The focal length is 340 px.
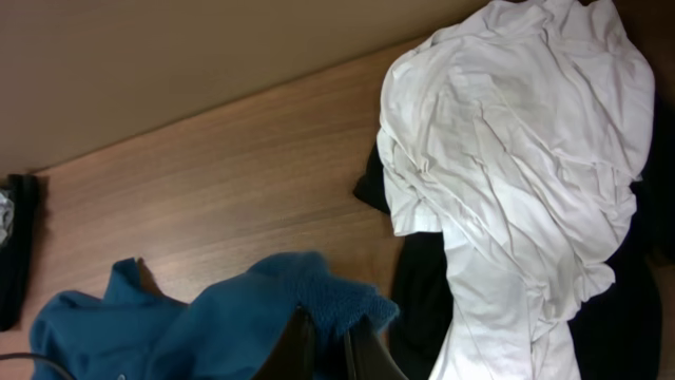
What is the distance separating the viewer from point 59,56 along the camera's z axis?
41.5cm

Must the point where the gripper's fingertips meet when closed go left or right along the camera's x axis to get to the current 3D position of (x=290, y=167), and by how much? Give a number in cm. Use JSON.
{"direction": "left", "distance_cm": 6.5}

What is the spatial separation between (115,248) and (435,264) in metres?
0.500

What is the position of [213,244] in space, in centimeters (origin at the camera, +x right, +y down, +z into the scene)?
(-17.9, 8.2, 50.7)

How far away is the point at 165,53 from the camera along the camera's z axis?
17.55 inches

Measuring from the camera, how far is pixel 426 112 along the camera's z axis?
458 mm

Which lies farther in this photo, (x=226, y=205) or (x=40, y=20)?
(x=226, y=205)

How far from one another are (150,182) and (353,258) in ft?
1.223

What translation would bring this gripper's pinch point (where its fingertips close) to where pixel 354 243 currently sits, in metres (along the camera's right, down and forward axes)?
(0.027, 0.037, 0.358)

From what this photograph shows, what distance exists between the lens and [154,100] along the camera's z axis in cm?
53.2

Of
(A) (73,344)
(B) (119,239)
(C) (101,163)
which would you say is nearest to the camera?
(A) (73,344)

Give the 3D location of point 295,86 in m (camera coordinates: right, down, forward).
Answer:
(-0.062, -0.166, 0.550)

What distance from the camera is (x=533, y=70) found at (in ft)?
1.438

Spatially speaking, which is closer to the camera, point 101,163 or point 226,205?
point 226,205

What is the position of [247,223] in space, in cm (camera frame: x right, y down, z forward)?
(-12.8, 5.0, 50.3)

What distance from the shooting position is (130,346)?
1.541 ft

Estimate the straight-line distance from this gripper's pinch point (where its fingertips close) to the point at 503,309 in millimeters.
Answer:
350

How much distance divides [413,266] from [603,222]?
0.210 meters

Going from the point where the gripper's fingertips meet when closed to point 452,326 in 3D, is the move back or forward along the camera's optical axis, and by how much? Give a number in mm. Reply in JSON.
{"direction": "forward", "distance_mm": 291}

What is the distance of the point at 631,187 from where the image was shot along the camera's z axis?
37.2cm

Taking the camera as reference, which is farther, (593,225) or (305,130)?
(305,130)

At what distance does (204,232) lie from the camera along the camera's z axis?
518mm

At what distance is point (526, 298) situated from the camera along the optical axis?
37.1 cm

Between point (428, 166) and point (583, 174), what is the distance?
0.564 ft

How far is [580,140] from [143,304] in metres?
0.614

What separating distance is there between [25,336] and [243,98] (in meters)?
0.524

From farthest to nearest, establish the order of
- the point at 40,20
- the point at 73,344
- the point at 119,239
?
the point at 119,239
the point at 73,344
the point at 40,20
